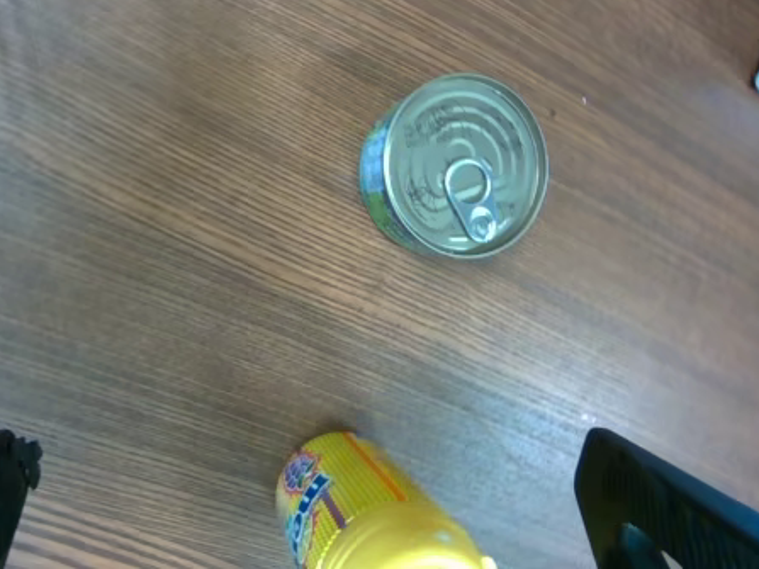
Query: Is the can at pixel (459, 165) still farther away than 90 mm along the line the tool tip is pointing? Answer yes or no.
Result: Yes
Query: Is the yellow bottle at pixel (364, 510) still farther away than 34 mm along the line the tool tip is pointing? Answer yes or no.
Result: Yes
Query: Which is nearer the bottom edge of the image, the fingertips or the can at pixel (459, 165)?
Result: The fingertips
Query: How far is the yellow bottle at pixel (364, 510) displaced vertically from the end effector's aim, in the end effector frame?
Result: Down by 83 mm
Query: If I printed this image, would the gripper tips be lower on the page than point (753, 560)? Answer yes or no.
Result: No
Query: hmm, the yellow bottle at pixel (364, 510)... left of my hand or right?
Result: Right
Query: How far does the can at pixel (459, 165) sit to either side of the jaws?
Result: Right by 65 mm
